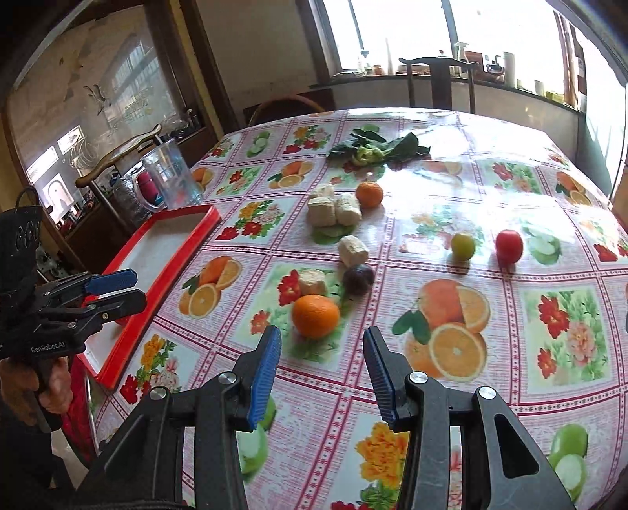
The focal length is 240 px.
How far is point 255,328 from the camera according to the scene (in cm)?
20.5

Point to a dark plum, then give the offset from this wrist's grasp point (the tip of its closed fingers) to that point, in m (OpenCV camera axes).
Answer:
(358,277), offset (0.030, -0.030, 0.064)

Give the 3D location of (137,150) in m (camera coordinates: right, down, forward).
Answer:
(-0.729, -0.482, 0.670)

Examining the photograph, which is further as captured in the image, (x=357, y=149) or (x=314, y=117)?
(x=314, y=117)

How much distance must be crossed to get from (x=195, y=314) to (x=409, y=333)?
0.210 meters

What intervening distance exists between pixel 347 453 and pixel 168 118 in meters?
1.894

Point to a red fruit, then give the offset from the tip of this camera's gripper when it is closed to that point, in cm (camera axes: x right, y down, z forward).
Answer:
(509,246), offset (17.5, -5.9, 4.4)

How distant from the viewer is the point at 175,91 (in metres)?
1.141

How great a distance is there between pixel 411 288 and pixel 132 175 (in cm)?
49.3

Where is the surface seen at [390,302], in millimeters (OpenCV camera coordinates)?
(58, 27, 193)

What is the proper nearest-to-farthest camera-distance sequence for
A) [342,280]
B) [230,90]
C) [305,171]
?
[342,280]
[305,171]
[230,90]

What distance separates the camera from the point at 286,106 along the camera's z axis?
150.3 centimetres

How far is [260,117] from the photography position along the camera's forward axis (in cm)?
163.3

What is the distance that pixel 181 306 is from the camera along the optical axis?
0.805 ft

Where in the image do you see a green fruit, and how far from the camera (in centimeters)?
[462, 246], 19.5 centimeters

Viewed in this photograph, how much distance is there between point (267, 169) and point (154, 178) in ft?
0.755

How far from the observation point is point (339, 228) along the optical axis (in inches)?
10.71

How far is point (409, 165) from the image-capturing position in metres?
0.332

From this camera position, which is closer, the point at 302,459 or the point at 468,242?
the point at 302,459

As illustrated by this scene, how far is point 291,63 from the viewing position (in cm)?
123.8
